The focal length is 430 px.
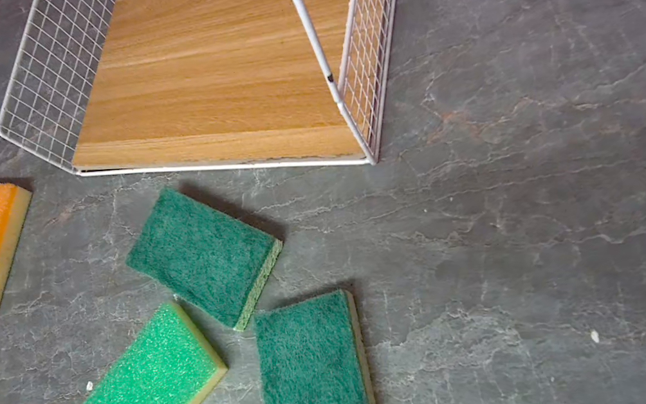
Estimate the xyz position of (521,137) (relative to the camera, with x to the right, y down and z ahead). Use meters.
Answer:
(0.131, -0.038, 0.294)

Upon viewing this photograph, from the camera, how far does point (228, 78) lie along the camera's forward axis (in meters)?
0.385

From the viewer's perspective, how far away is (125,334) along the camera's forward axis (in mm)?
351

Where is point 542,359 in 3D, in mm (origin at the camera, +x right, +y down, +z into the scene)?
(127, 86, 243)

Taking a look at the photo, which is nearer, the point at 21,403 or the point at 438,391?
the point at 438,391

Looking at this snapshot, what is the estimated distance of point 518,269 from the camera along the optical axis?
0.870 ft

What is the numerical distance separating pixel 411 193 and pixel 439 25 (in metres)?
0.126

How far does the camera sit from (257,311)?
1.040 feet

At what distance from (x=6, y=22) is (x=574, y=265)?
67.7 cm

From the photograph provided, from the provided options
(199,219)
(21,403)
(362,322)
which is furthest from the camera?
(21,403)

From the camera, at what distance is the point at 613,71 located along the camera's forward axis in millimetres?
288

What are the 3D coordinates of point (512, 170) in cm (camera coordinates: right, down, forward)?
(12.3, -1.8, 28.8)

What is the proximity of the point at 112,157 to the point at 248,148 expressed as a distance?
0.143 metres

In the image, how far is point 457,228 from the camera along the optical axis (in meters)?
0.288

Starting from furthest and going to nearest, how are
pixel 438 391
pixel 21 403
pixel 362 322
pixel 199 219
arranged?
pixel 21 403, pixel 199 219, pixel 362 322, pixel 438 391

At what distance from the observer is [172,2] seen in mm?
447

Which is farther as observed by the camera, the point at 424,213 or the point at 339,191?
the point at 339,191

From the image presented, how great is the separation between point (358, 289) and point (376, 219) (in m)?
0.049

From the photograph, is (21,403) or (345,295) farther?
(21,403)

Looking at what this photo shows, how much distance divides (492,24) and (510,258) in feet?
0.536

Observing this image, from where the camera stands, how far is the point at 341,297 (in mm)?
278

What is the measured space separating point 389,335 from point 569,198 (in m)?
0.137

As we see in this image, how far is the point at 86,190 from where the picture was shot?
1.391 feet
